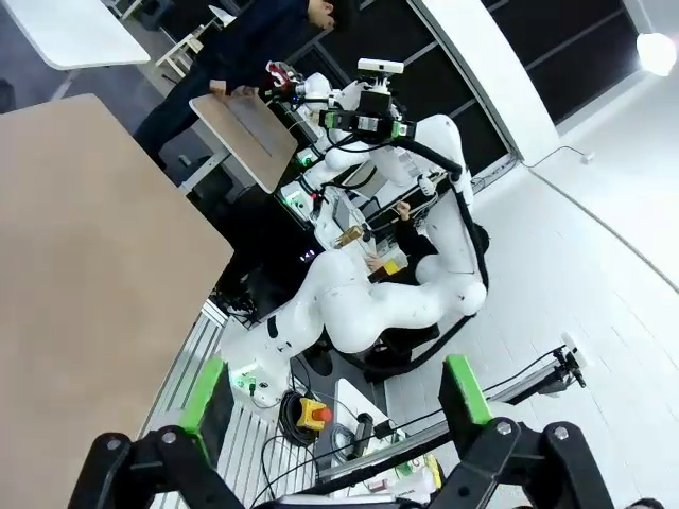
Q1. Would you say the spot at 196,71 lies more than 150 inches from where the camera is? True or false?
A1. false

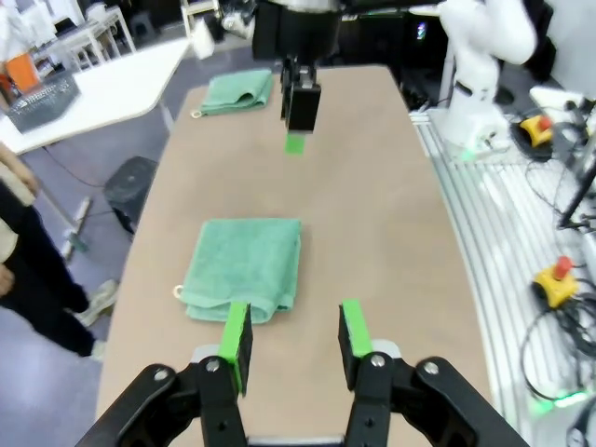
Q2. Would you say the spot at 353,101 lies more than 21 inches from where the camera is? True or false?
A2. true

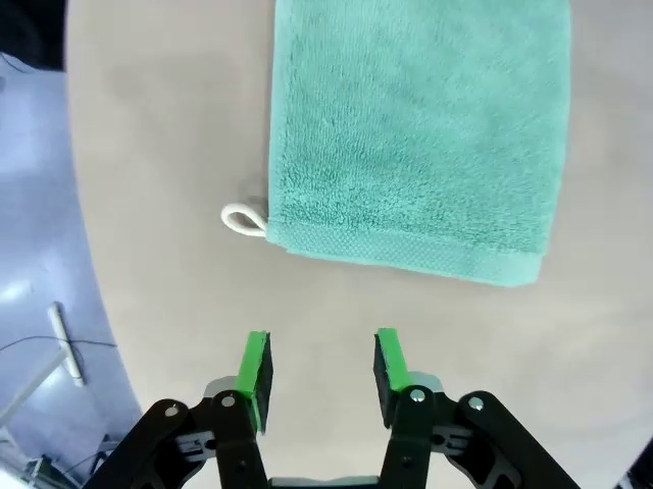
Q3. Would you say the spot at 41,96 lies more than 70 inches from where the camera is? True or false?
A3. false

